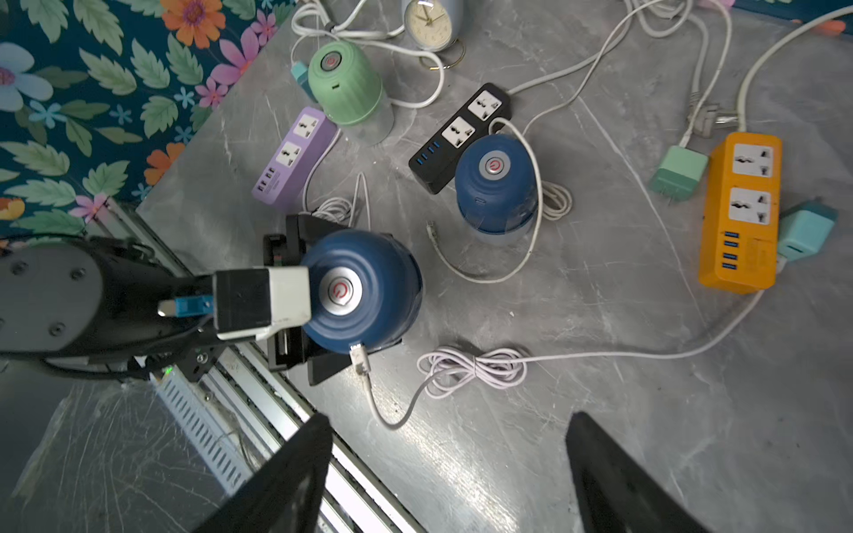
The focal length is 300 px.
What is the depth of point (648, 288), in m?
0.330
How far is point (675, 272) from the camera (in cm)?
32.8
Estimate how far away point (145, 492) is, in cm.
39.6
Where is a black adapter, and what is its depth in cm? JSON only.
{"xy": [433, 161], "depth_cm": 40.0}
